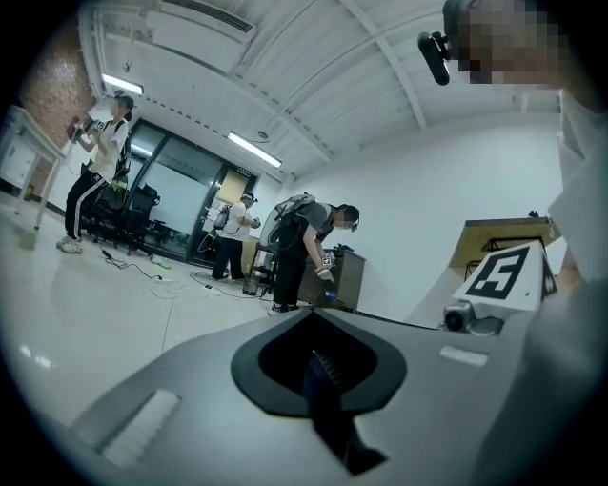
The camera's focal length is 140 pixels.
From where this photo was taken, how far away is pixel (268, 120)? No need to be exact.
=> 2.2m
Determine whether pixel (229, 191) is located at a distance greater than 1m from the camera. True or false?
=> True
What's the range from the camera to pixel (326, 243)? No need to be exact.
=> 2.2m
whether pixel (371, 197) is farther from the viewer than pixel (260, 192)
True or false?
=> False
